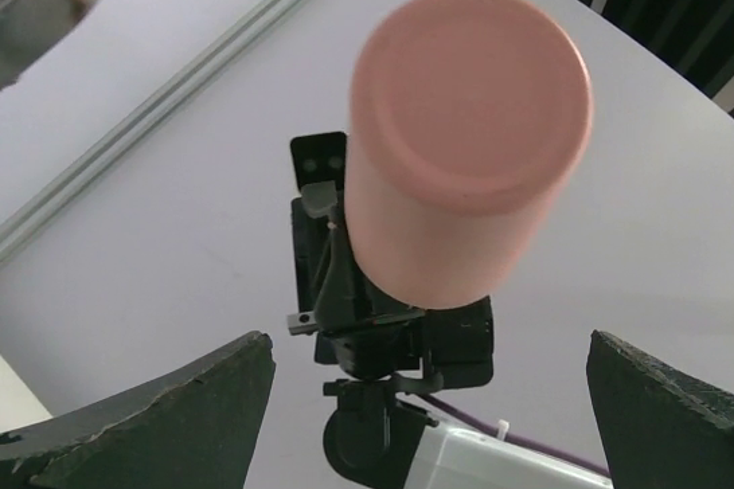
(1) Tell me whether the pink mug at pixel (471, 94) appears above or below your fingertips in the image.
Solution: above
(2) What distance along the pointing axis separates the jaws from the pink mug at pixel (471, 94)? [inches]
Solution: approx. 1.4 in
